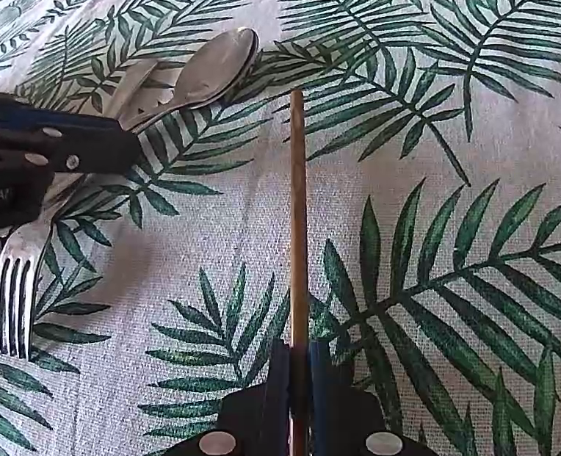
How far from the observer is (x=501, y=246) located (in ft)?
0.440

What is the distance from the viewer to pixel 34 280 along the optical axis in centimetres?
15.7

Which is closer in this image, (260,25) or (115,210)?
(115,210)

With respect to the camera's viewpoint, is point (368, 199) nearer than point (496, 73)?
Yes

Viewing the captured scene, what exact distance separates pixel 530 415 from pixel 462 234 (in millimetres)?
62

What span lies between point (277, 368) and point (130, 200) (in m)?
0.110

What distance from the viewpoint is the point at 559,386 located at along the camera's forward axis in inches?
4.13

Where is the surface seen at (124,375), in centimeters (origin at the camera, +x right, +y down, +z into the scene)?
(-5.3, 4.9, 14.0)

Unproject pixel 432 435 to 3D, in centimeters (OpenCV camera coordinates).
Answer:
(4.1, 5.6, 10.9)

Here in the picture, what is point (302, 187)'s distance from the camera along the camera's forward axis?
155mm

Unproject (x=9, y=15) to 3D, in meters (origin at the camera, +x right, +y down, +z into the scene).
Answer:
(-0.321, -0.252, 0.422)

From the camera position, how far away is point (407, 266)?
0.139 m

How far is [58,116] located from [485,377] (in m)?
0.175

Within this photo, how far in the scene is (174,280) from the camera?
0.515ft

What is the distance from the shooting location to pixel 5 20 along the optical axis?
41.4 centimetres

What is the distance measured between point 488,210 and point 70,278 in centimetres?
16.1

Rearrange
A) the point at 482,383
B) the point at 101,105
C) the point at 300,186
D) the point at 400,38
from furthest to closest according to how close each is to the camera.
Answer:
1. the point at 101,105
2. the point at 400,38
3. the point at 300,186
4. the point at 482,383

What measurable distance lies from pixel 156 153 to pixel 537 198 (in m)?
0.158

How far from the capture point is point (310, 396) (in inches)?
4.05

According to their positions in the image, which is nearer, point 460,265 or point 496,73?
point 460,265

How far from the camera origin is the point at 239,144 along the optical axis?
187 millimetres

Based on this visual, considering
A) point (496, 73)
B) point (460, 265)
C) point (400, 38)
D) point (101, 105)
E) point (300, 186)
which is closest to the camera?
point (460, 265)

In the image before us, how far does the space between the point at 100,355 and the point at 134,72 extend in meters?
0.162
